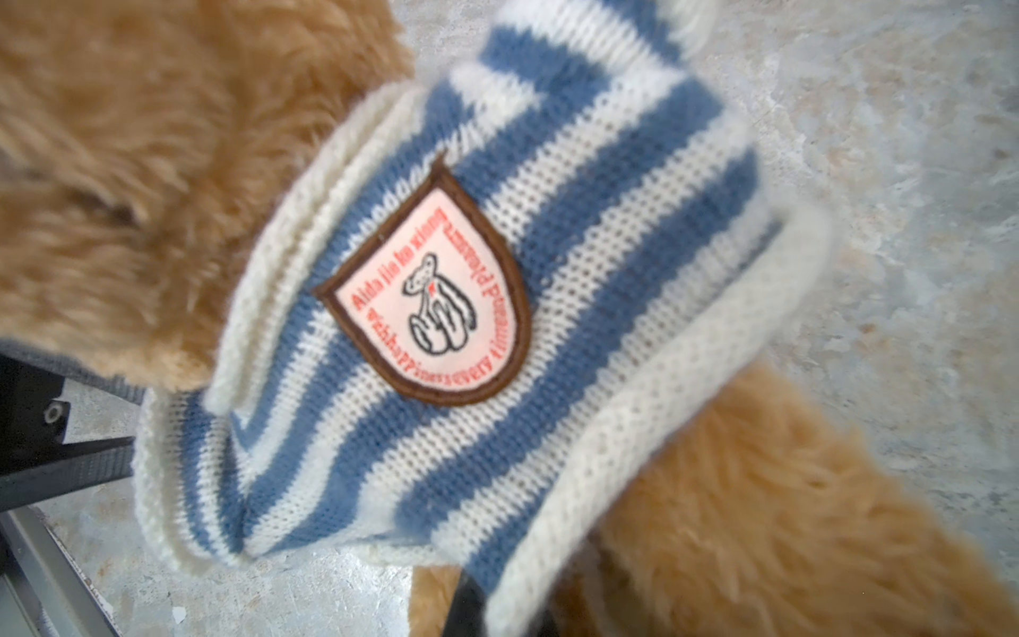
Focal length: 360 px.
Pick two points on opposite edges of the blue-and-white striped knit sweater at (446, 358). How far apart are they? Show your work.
Actual size ≈ 13.6 cm
Edge pixels: (284, 550), (689, 74)
Size in the image = √((689 − 284)² + (550 − 74)²) = 625 px
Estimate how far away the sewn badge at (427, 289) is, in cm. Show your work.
Actual size ≈ 3.4 cm
Edge pixels: (379, 227), (504, 386)
Size in the image = √((504 − 379)² + (386 − 227)²) = 202 px
Distance from the camera = focal length × actual size ÷ size in the image = 360 × 3.4 ÷ 202 = 6.1 cm
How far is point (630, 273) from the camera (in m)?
0.057
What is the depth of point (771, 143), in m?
0.176
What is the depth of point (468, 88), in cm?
6.2
